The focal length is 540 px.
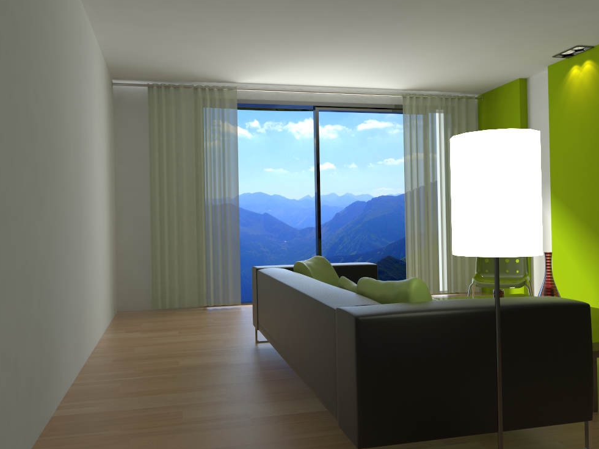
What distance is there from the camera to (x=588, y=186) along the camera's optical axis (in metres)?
5.37

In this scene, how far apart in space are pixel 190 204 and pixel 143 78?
59.1 inches

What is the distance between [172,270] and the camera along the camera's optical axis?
20.4ft

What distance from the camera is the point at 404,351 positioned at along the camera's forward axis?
6.52ft

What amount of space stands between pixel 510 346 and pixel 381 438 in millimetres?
610

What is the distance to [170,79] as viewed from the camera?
241 inches

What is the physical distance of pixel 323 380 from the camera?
7.91 feet

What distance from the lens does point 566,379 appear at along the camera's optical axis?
7.06 ft

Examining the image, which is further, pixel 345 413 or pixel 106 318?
pixel 106 318

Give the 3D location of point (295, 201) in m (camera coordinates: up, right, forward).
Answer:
(0.57, -0.10, 13.01)

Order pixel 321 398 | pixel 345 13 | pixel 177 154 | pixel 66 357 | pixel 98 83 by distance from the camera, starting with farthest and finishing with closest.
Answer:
pixel 177 154, pixel 98 83, pixel 345 13, pixel 66 357, pixel 321 398

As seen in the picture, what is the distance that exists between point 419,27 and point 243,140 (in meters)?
8.43

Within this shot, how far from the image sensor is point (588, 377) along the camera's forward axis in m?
2.18

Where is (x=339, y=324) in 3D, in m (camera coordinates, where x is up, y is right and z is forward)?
(-0.40, 0.16, 2.14)

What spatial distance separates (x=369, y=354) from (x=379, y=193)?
11.2m

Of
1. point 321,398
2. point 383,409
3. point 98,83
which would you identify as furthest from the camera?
point 98,83

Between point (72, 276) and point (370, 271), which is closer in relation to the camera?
point (72, 276)

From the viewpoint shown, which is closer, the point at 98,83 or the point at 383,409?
the point at 383,409

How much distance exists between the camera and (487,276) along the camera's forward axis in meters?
5.14

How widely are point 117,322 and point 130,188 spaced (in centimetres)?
159

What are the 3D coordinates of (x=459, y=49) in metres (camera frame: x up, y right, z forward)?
(1.71, 1.56, 5.28)

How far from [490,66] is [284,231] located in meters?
7.74

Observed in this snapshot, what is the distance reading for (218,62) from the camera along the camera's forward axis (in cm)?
554
